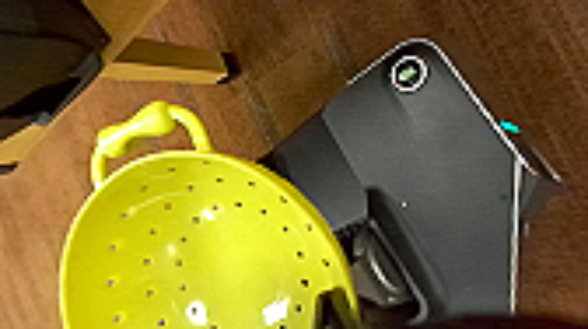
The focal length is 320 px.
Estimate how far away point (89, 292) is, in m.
0.154
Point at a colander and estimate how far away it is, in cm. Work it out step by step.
Pixel: (204, 250)
Opposite edges: (78, 215), (316, 215)
Span in pixels = 316 - 78 = 238 px
Physical span ≈ 11.5 cm
Distance from the camera = focal length * physical span / span in pixels = 320 * 11.5 / 238 = 15.5 cm
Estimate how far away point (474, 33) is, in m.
0.689
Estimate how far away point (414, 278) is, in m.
0.504
